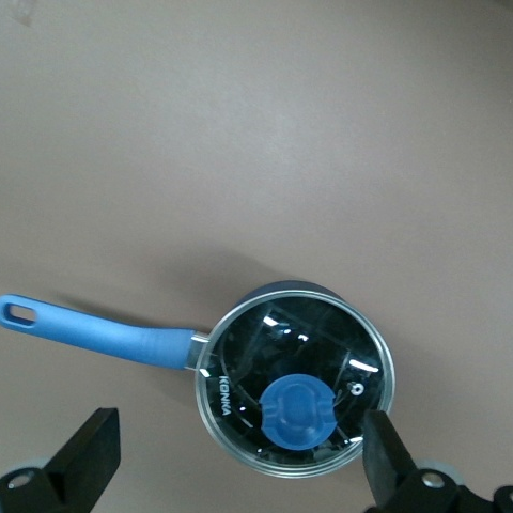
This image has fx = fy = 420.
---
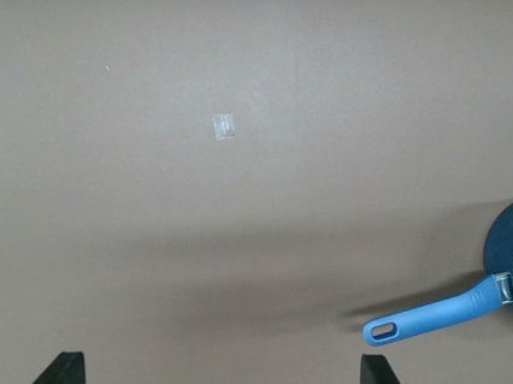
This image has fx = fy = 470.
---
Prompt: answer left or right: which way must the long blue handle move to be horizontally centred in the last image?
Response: Left.

